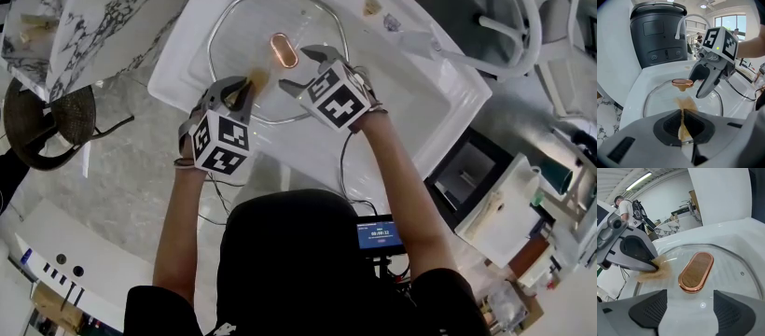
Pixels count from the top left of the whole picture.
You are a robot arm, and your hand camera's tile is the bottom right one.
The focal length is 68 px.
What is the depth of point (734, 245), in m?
0.225
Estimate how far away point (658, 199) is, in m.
2.867
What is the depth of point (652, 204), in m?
3.010
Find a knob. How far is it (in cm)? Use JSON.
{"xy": [696, 271], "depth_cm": 9.6}
